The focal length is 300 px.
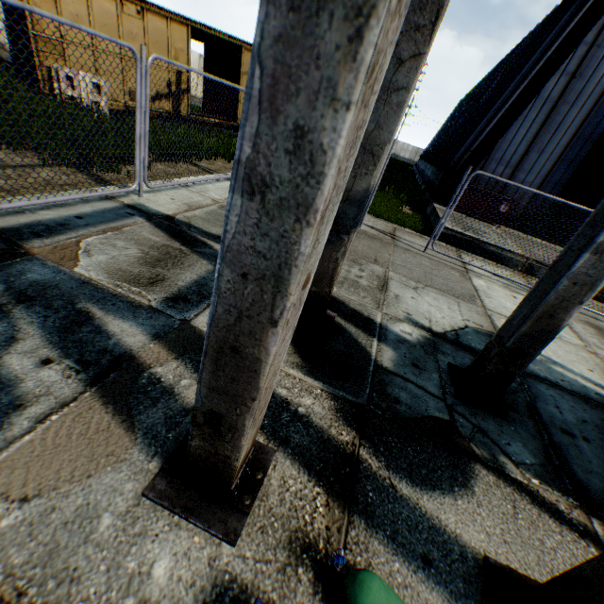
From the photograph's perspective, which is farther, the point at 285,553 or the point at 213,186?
the point at 213,186

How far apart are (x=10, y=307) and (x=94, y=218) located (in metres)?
2.20

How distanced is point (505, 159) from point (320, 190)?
16.5 m

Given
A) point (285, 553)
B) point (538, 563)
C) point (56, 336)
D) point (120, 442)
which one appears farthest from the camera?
point (56, 336)

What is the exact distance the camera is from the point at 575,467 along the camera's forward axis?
2979 mm

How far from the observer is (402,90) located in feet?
7.97

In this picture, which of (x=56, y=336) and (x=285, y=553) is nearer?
(x=285, y=553)

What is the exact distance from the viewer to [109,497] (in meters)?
1.70

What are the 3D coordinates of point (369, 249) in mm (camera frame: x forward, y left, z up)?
(6891, -1540, 1195)

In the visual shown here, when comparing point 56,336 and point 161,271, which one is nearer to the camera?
point 56,336

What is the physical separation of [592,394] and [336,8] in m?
5.77

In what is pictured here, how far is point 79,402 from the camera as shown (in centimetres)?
210

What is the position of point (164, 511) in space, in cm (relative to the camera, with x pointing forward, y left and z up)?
(172, 78, -119)

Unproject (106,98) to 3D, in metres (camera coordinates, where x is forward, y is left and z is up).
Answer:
(10.70, 6.94, 7.20)

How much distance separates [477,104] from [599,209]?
2653cm

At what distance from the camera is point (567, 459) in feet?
10.00

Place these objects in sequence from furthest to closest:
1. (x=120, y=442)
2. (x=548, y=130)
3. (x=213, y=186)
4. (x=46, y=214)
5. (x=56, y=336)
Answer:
(x=548, y=130)
(x=213, y=186)
(x=46, y=214)
(x=56, y=336)
(x=120, y=442)

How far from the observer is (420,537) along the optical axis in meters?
2.01

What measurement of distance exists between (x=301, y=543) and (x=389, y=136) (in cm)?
305

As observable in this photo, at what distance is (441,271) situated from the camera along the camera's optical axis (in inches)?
280

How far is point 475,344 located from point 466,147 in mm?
14858

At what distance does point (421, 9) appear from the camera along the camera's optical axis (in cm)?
220

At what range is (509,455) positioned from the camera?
9.37 feet
